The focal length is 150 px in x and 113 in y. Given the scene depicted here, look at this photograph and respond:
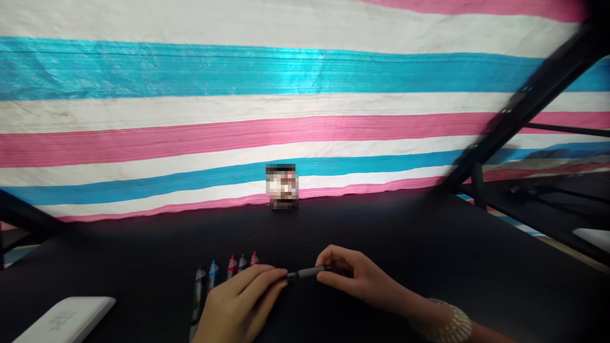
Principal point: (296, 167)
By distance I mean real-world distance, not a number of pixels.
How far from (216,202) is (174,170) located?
15.5cm

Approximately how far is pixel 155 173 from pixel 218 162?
0.122 metres

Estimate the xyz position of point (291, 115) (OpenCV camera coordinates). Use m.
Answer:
(-0.011, -0.140, 0.299)

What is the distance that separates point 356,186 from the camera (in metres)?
0.463

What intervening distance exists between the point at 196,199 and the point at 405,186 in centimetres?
64.9

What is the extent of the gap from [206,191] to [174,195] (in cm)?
7.3

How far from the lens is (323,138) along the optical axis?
34.7 cm

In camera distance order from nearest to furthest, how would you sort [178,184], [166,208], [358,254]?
1. [358,254]
2. [178,184]
3. [166,208]

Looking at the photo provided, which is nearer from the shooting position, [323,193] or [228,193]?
[228,193]

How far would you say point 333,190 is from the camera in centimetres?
45.4

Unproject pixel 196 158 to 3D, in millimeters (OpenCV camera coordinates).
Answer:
(-213, -28, 309)

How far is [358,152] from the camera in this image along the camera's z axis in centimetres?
37.1

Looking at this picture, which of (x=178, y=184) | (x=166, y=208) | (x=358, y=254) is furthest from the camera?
(x=166, y=208)

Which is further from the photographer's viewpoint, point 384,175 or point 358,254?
point 384,175

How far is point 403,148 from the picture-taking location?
38.1 cm

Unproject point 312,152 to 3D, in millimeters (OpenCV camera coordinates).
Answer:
(38, -51, 370)

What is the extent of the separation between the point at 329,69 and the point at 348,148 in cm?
20.7

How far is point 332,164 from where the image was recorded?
1.306 ft

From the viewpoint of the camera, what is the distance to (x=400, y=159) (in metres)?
0.412

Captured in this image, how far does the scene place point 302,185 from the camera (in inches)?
16.90

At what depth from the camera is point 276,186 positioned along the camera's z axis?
16.24 inches

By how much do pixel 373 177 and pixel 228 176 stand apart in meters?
0.417
